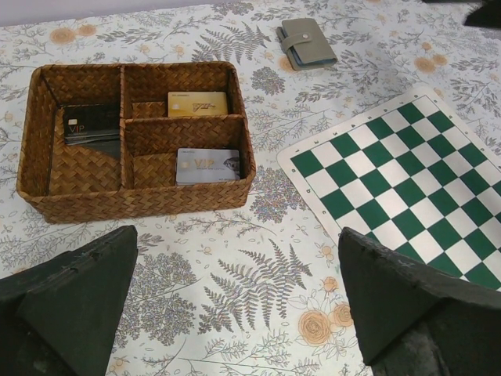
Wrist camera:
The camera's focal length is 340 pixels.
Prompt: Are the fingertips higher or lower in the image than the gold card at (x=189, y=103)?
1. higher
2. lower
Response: 2

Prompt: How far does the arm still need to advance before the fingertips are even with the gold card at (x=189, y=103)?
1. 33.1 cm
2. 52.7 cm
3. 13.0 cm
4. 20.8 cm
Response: 1

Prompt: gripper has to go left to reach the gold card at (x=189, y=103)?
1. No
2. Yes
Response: 2

